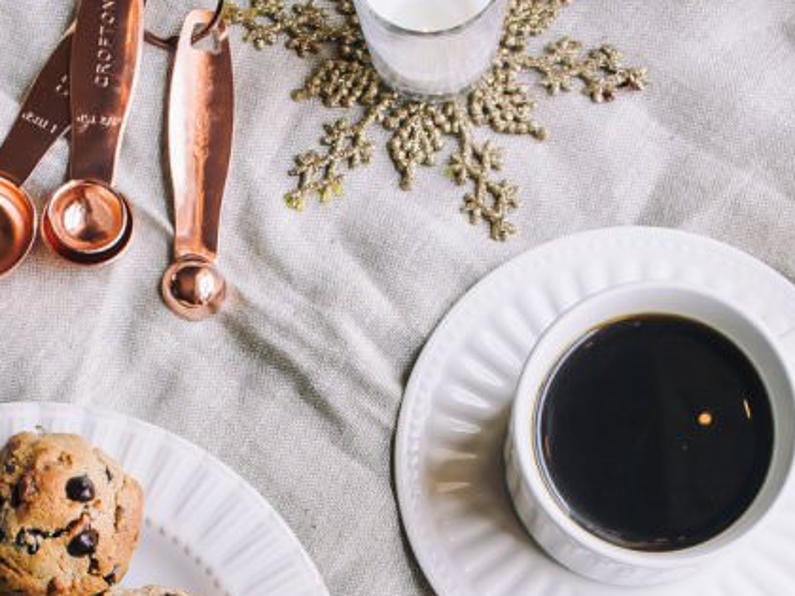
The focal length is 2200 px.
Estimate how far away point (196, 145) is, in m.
0.763
